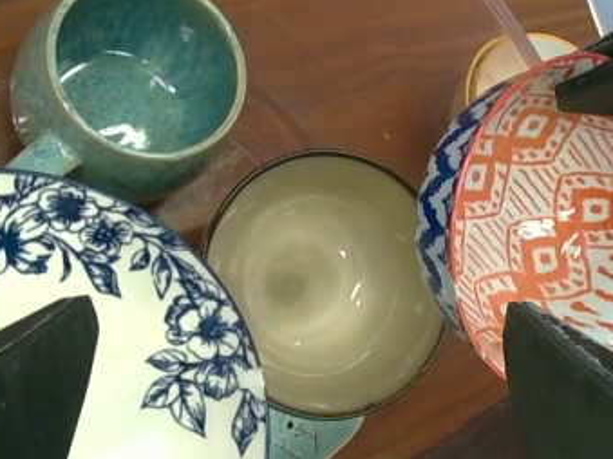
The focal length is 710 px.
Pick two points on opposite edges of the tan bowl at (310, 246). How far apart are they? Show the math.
Actual size ≈ 12.9 cm
Edges: (280, 160), (388, 399)
Size in the image = √((388 - 280)² + (399 - 160)²) = 262 px
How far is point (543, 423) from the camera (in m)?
0.122
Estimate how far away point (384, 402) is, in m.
0.343
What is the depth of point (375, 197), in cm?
36.7
